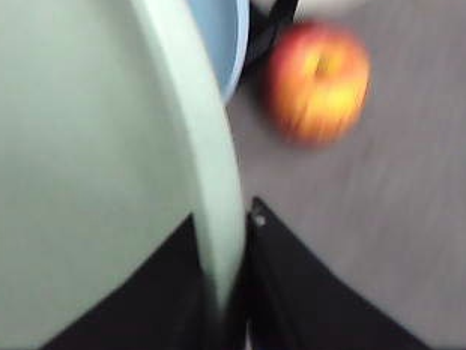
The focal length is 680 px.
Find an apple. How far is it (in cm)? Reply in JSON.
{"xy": [319, 66], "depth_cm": 42.9}
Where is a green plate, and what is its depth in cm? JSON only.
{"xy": [15, 123], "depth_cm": 17.4}
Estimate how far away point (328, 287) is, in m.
0.094
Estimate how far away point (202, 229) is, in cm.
10.1
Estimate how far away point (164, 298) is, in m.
0.092
